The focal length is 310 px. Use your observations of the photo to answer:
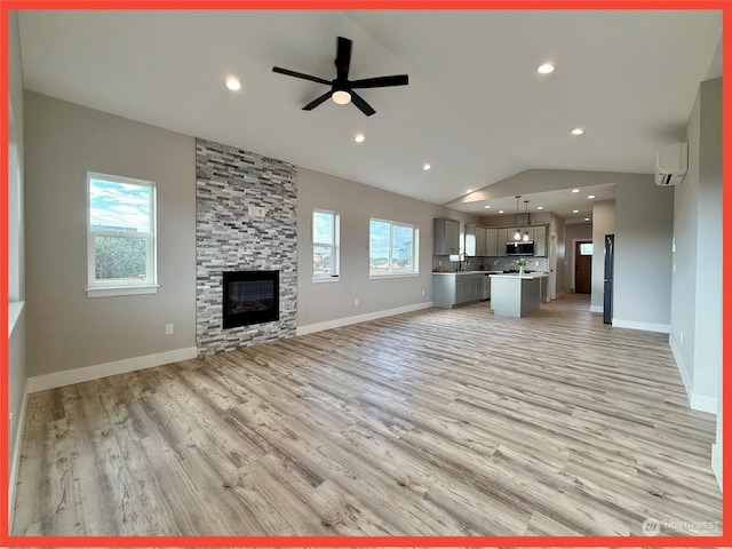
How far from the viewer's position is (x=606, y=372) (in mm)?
3482

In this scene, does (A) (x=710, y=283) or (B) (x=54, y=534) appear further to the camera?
(A) (x=710, y=283)

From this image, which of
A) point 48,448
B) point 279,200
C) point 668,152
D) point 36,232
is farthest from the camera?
point 279,200

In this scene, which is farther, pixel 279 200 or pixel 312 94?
pixel 279 200

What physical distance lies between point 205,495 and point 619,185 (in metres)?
7.44

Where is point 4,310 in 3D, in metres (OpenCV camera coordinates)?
(-1.68, 0.17, 1.46)

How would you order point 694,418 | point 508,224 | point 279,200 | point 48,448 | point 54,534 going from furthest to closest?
point 508,224
point 279,200
point 694,418
point 48,448
point 54,534

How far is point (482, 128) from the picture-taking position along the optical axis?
459cm

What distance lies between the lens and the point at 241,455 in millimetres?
1980

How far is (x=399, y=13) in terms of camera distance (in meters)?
2.48

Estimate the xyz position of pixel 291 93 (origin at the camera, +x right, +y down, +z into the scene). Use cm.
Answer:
(-81, -196, 339)

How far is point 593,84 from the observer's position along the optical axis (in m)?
2.99

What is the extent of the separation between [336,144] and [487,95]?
2105 mm

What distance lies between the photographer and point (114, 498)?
1.62 meters

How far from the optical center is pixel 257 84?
10.5ft

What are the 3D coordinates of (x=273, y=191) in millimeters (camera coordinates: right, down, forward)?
(-1399, -1260, 4766)

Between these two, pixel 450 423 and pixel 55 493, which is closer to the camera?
pixel 55 493

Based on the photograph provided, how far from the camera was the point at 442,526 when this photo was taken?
1.45 m

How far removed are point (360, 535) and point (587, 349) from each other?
14.1ft

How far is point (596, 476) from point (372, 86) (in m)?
3.22

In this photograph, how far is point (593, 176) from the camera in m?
5.98

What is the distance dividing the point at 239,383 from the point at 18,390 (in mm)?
1522

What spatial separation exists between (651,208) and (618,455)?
5.42m
